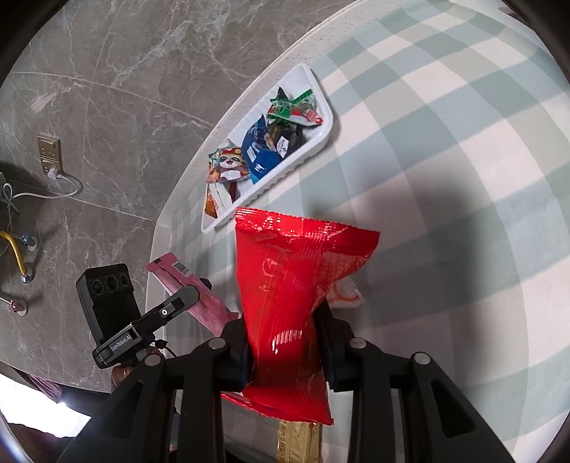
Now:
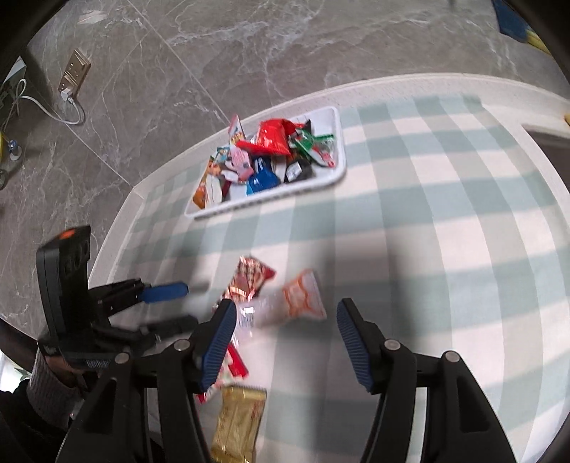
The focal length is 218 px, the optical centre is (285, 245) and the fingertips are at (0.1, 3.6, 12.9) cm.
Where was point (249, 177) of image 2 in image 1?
[249, 168]
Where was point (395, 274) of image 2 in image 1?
[433, 222]
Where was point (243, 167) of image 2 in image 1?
[238, 161]
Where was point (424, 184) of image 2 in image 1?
[429, 102]
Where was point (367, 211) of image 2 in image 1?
[376, 156]
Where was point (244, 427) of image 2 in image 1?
[304, 438]
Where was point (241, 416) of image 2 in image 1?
[299, 427]
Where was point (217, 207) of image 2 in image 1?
[228, 211]
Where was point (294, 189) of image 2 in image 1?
[292, 163]
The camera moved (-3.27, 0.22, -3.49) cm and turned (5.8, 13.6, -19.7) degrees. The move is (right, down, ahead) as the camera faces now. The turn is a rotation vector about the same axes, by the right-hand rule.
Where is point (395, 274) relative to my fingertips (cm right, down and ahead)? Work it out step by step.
Match in image 1: (433, 222)
Lens distortion: too large to triangulate
Depth ≈ 17.8 cm
Right of the camera ≈ 10.0 cm
Down from the camera ≈ 2.6 cm
Offset = (right, down, depth) - fingertips = (10.0, 2.6, 17.8) - (0.1, 3.6, 12.9) = (9.9, -1.0, 4.9) cm
Between the fingers? no
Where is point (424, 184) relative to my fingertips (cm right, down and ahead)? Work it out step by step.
Match in image 1: (429, 102)
Lens distortion: too large to triangulate
Depth ≈ 20.6 cm
Right of the camera ≈ 15.9 cm
Down from the camera ≈ -7.0 cm
Offset = (right, down, depth) - fingertips = (15.9, -7.0, 20.6) - (0.1, 3.6, 12.9) = (15.8, -10.6, 7.7) cm
Between the fingers? no
